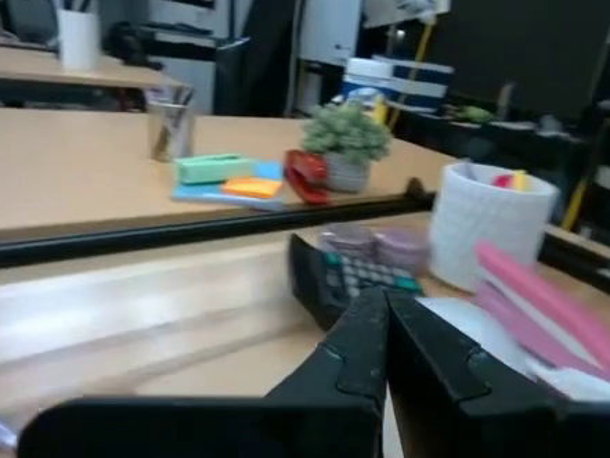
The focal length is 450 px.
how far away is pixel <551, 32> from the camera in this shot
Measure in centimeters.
Its depth is about 280.1 centimeters.

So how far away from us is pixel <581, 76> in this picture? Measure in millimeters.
About 2807 millimeters from the camera.

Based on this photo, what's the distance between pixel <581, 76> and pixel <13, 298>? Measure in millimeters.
3345 millimeters or so.

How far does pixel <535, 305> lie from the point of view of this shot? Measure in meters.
I'd say 0.355 meters.

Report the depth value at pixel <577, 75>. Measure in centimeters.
Roughly 281.4 centimeters from the viewpoint.

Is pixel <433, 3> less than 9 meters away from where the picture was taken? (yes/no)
yes

